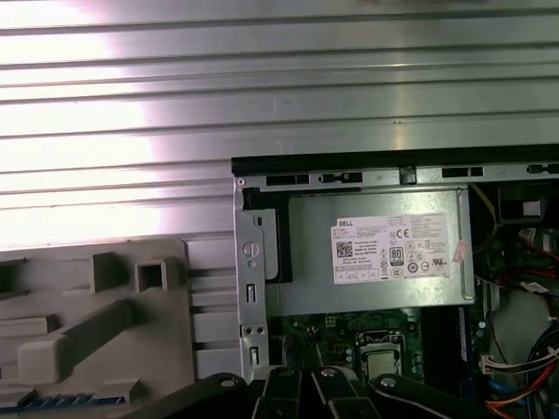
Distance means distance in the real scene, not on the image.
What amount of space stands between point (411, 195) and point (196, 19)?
1.046 ft

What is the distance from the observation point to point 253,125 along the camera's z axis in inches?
15.18

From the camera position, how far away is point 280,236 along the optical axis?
0.213m

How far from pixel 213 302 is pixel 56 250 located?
6.98 inches

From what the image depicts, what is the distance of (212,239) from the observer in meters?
0.381

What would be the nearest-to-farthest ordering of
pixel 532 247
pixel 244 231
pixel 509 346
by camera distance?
pixel 244 231
pixel 532 247
pixel 509 346

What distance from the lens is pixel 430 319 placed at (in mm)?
365

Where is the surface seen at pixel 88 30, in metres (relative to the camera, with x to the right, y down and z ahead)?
(-0.214, -0.208, 0.386)

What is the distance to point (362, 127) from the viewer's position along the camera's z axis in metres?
0.390

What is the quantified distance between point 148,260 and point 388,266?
0.231m

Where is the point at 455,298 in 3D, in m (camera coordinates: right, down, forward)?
(0.117, 0.055, 0.226)

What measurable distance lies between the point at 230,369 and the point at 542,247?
0.333 m

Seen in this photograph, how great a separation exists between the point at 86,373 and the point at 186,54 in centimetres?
36.5

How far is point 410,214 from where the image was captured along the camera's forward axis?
0.227 meters

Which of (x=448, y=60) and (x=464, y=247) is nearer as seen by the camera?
(x=464, y=247)

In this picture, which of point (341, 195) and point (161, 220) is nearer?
point (341, 195)

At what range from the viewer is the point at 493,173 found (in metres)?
0.220

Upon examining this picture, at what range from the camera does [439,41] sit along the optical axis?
395 millimetres

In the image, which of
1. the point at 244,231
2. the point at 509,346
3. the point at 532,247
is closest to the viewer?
the point at 244,231

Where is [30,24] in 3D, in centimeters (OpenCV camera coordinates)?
(-27.8, -21.3, 38.4)

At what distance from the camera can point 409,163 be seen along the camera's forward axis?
217 mm

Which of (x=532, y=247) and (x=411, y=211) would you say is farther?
(x=532, y=247)

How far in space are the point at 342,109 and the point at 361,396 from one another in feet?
1.123
